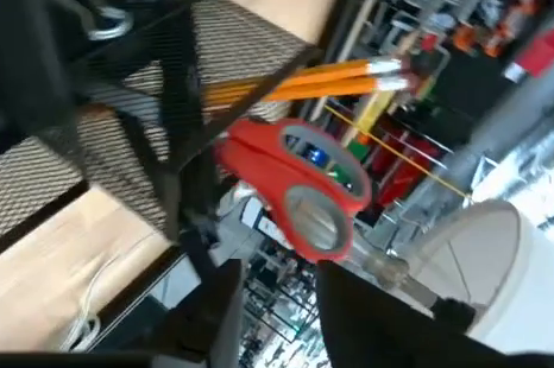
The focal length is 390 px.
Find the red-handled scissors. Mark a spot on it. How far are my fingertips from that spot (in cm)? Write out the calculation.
Where the fingertips would meet: pixel (278, 273), depth ~ 10.9 cm
Red-handled scissors: pixel (314, 205), depth ~ 19.1 cm
Ahead = object depth - fingertip depth = 19.1 - 10.9 = 8.2 cm
Right of the fingertips ~ 2.6 cm
Down from the fingertips ~ -2.0 cm
Straight-line distance = sqrt(ahead**2 + right**2 + down**2) = sqrt(8.2**2 + 2.6**2 + (-2.0)**2) = 8.8 cm
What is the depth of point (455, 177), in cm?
452.6
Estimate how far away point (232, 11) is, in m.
0.185
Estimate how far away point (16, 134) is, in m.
0.180
